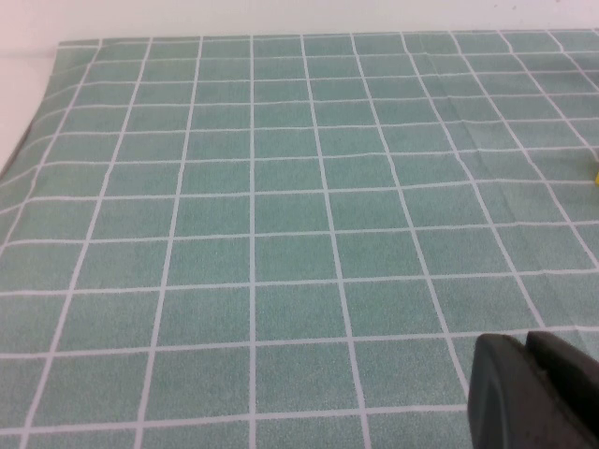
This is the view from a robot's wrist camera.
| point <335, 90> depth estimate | 19.1 inches |
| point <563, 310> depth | 11.7 inches |
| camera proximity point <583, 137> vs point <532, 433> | point <532, 433> |
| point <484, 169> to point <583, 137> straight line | 3.7 inches |
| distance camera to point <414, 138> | 16.7 inches |
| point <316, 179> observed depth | 15.2 inches |
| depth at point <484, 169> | 15.5 inches |
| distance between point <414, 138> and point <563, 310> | 6.9 inches |
